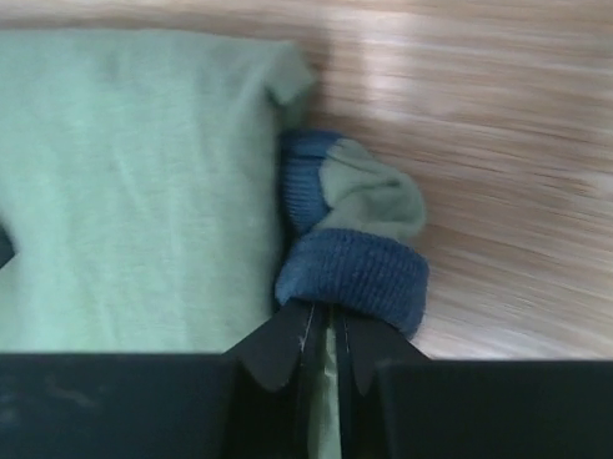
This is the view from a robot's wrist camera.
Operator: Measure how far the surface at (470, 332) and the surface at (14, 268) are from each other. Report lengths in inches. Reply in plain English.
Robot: The distance separating the surface at (470, 332) and the surface at (14, 268) is roughly 6.1 in.
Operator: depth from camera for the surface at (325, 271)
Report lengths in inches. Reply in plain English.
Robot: The surface at (325, 271) is at a depth of 4.1 in.
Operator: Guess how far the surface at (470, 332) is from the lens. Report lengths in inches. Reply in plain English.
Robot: The distance between the camera and the surface at (470, 332) comes out to 5.3 in.
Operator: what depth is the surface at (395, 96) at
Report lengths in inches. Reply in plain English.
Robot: In this image, the depth of the surface at (395, 96) is roughly 4.5 in.
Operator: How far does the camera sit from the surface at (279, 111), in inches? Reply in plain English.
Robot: The distance between the camera and the surface at (279, 111) comes out to 4.5 in.
